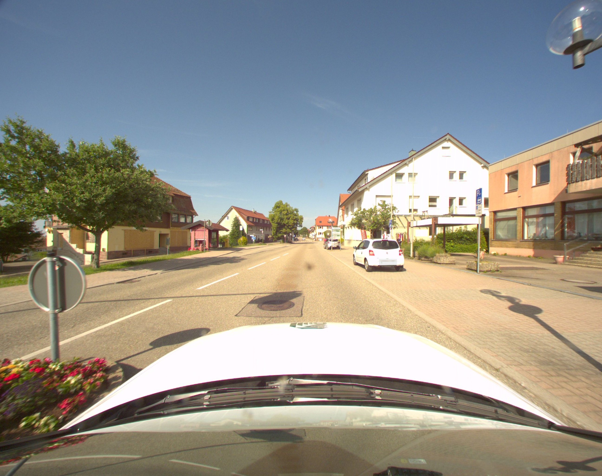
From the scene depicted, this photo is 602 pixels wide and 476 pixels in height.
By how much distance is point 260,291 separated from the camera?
6.68m

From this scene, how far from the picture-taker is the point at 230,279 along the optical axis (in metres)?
8.89

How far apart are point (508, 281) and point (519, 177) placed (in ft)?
46.4

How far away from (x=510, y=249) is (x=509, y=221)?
217 centimetres

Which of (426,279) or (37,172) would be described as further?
(37,172)

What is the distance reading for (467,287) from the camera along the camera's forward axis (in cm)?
666

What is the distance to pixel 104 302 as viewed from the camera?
5769 mm

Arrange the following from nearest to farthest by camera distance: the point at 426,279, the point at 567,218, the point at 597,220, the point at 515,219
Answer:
the point at 426,279 → the point at 597,220 → the point at 567,218 → the point at 515,219

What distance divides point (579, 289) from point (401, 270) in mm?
4965

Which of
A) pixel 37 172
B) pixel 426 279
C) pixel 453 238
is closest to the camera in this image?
pixel 426 279

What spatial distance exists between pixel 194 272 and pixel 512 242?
22166 mm

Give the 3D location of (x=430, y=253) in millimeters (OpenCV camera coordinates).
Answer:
(7187, 940, 12893)

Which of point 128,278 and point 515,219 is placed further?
point 515,219

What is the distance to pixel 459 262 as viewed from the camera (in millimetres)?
13327

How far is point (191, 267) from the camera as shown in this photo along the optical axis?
13303 millimetres

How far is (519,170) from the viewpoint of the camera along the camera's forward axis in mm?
16514

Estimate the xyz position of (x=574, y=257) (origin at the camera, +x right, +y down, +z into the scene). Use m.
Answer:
(13.97, 1.08, 11.69)

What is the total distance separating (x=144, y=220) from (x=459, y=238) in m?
25.7

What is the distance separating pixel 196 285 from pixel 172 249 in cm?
3615

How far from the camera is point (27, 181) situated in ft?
26.8

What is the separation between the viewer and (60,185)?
364 inches

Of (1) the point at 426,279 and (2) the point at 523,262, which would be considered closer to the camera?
(1) the point at 426,279

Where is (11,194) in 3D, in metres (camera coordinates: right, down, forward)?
(-12.59, -1.80, 9.66)
